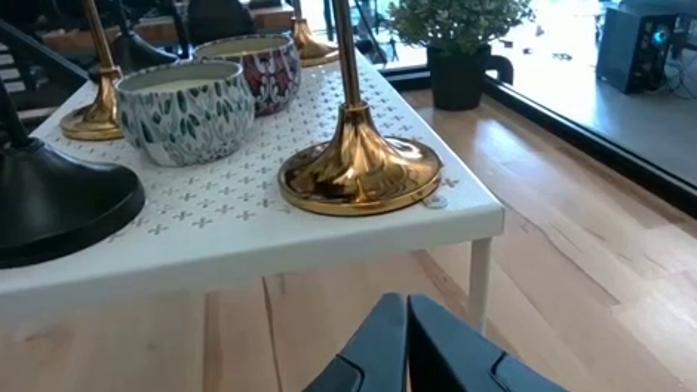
Width of the round patterned candle jar at (187, 101) please. Answer in inches. No need to be exact. Write numbers in words. two inches
Which has the larger distance to the camera, the gold holder at (89, 123) or the brass holder at (362, 174)? the gold holder
